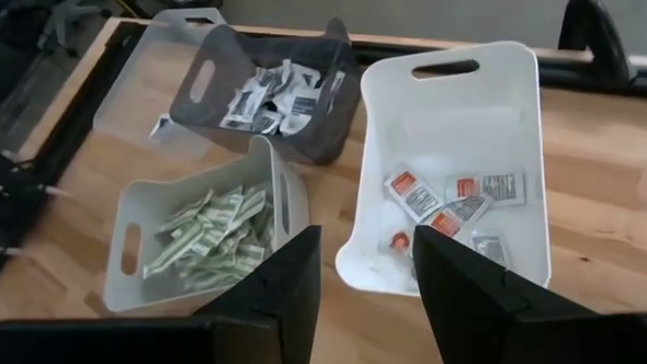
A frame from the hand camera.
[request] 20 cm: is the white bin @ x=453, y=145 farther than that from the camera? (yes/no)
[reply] Yes.
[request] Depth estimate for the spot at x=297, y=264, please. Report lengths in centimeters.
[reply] ~7.8 cm.
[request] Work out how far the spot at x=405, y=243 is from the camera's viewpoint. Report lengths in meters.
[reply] ~0.318 m.
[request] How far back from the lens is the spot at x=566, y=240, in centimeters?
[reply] ~27.2 cm.
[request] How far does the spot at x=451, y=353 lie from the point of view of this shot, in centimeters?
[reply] ~7.9 cm.
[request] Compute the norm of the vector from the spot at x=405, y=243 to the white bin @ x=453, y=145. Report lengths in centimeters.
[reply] ~10.6 cm.
